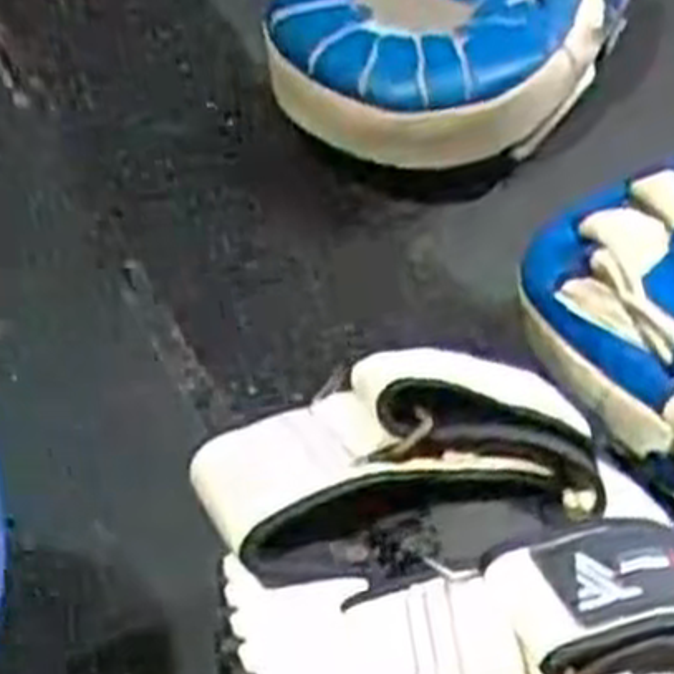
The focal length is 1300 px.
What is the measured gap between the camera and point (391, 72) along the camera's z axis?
787mm

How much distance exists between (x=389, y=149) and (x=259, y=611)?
0.388 metres

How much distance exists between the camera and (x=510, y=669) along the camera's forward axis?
1.327 feet

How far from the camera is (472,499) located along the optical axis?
1.689ft

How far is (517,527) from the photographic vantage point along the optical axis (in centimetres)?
52.3

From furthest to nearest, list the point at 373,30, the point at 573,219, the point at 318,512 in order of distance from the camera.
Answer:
the point at 373,30 > the point at 573,219 > the point at 318,512

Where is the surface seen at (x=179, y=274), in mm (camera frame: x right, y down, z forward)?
(-95, -38, 826)

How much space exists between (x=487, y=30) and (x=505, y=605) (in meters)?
0.478

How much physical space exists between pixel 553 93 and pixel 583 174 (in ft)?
0.311

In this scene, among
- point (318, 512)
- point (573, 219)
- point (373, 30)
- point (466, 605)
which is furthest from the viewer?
point (373, 30)

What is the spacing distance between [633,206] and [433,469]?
0.747 ft

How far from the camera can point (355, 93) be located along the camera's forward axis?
0.791 metres

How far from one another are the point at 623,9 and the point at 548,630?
558 mm

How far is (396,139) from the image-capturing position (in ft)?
2.592

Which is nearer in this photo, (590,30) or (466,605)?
(466,605)

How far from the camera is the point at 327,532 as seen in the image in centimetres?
49.5

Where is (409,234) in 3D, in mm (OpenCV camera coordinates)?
(47, -65, 833)

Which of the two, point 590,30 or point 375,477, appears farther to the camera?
point 590,30

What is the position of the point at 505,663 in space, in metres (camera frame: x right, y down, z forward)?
(0.053, 0.104, 0.406)

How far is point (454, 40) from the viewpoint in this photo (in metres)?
0.803

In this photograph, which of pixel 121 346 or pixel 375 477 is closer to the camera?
pixel 375 477

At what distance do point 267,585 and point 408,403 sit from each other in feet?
0.285

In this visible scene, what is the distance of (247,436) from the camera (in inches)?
20.73
